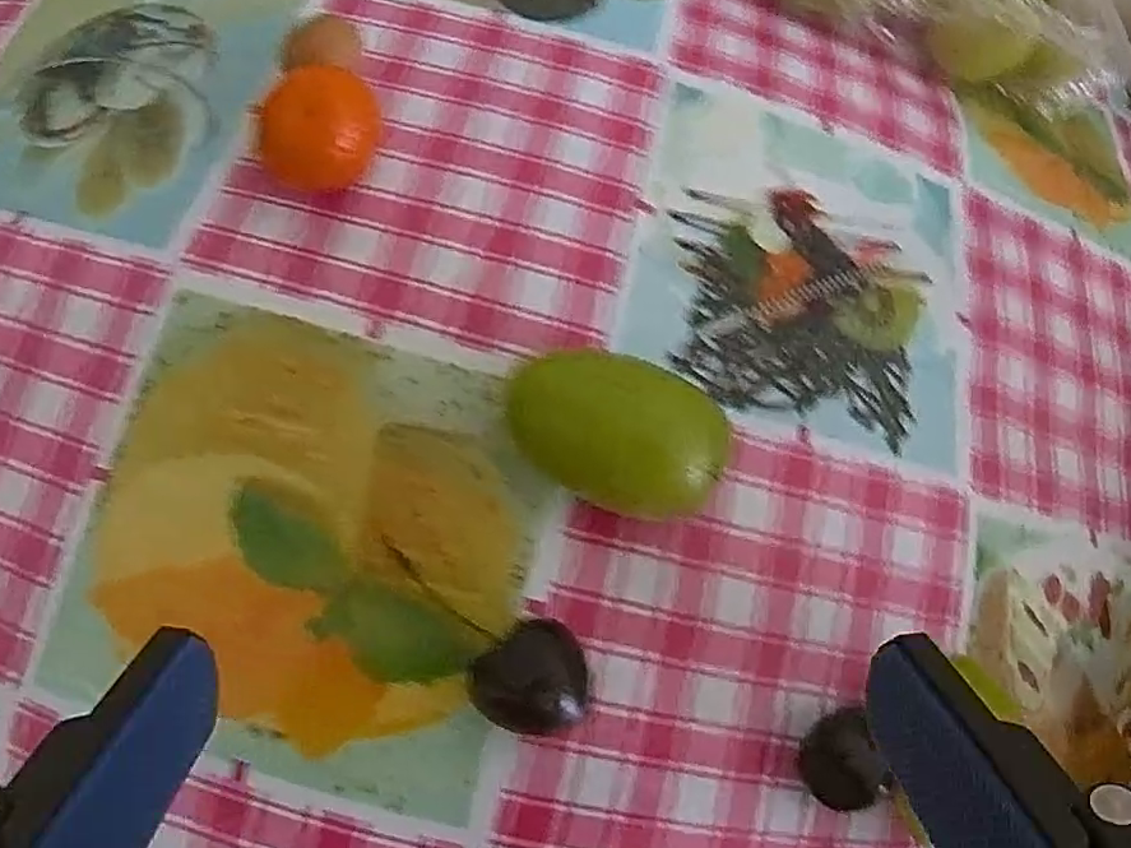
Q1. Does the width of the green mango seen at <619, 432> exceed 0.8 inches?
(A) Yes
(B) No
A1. A

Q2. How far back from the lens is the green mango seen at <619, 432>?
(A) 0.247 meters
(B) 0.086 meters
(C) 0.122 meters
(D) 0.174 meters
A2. D

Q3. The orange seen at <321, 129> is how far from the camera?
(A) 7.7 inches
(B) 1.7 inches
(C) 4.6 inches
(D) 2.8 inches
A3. A

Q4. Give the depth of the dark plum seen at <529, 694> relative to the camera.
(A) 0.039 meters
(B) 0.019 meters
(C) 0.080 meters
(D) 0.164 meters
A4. D

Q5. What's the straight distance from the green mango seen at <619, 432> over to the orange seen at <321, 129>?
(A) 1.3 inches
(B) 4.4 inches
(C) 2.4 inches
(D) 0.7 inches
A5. B

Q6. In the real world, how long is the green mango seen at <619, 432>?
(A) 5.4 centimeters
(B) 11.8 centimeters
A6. A

